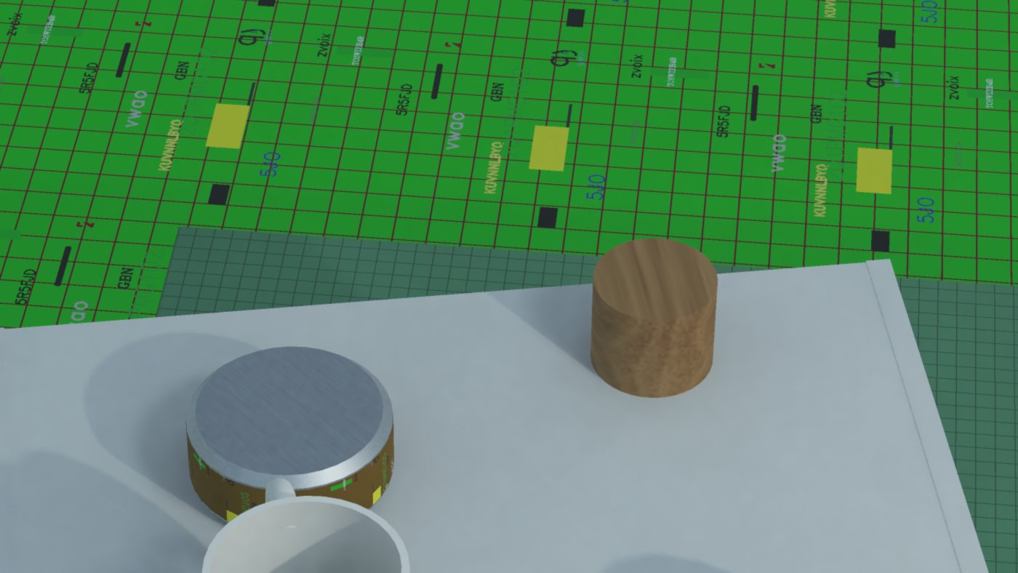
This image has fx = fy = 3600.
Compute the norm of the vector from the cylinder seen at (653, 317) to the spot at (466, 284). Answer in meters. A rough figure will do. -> 0.6
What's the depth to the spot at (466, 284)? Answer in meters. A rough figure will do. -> 2.1
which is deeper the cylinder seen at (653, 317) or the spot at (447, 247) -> spot at (447, 247)
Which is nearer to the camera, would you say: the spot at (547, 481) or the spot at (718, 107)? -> spot at (547, 481)
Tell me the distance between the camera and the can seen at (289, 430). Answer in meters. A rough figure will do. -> 1.5
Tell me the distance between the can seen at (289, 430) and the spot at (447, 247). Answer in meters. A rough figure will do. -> 0.7
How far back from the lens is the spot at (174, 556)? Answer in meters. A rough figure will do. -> 1.5
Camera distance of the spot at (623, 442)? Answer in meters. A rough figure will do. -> 1.5
